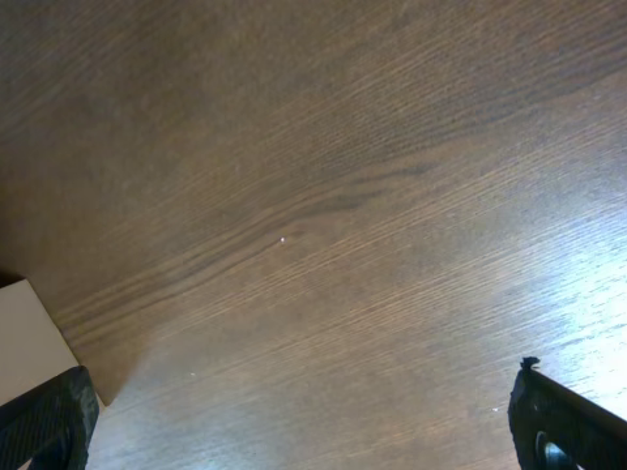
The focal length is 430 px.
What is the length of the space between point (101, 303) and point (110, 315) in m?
0.012

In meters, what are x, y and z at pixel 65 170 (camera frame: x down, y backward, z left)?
(-0.050, -0.323, 0.192)

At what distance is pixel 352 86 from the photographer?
275mm

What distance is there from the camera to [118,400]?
0.366m

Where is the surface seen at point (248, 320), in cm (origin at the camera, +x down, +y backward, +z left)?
(6.6, -32.7, 5.0)

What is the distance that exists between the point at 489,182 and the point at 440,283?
0.075m

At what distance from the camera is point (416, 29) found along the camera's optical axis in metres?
0.262

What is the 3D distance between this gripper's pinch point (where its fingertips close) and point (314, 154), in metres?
0.214

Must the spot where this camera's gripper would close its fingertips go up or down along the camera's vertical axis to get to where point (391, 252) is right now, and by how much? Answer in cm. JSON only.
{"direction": "up", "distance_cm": 2.2}

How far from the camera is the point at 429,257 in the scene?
0.961 ft

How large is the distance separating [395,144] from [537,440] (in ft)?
0.718

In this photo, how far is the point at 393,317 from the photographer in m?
0.307

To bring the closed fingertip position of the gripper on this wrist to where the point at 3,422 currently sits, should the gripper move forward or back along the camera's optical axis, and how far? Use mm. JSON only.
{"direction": "back", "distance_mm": 28}

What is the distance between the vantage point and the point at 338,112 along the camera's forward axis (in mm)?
281

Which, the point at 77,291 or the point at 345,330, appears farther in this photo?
the point at 77,291

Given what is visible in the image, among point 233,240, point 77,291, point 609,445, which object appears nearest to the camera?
point 609,445

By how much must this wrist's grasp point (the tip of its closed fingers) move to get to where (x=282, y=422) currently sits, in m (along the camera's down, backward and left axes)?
(0.118, -0.249, 0.023)

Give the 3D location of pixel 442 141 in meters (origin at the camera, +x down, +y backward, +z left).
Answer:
(-0.060, -0.274, -0.083)

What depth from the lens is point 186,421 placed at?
0.360 m

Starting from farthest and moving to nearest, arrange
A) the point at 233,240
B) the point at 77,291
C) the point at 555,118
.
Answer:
the point at 77,291
the point at 233,240
the point at 555,118

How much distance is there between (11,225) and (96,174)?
0.096m

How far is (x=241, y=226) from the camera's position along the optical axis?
0.310m

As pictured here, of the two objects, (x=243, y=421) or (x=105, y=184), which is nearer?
(x=105, y=184)

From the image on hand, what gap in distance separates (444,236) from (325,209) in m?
0.083

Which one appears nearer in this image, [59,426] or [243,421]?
[59,426]

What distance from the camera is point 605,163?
262mm

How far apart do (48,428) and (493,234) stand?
26.8 cm
